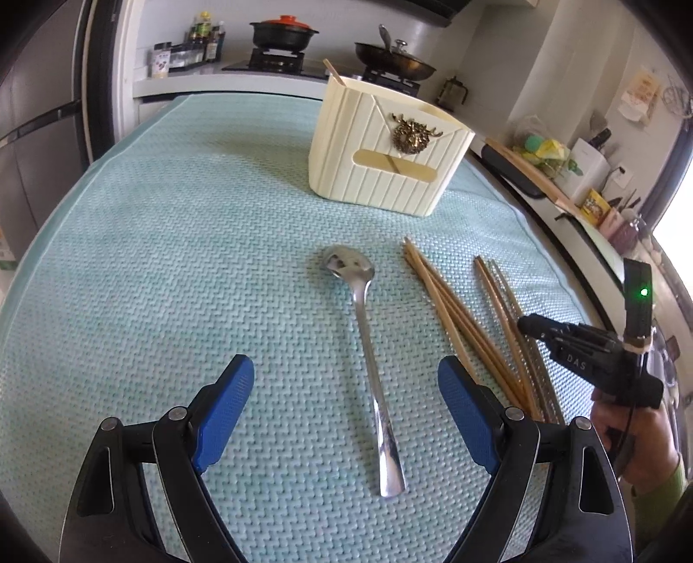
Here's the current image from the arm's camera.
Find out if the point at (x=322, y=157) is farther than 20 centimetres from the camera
yep

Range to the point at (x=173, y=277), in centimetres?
17.0 centimetres

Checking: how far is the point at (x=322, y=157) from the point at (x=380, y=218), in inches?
3.6 inches

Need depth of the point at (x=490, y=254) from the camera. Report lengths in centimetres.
31.5 centimetres

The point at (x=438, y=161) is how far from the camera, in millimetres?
251 millimetres

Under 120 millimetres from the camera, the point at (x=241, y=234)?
nope

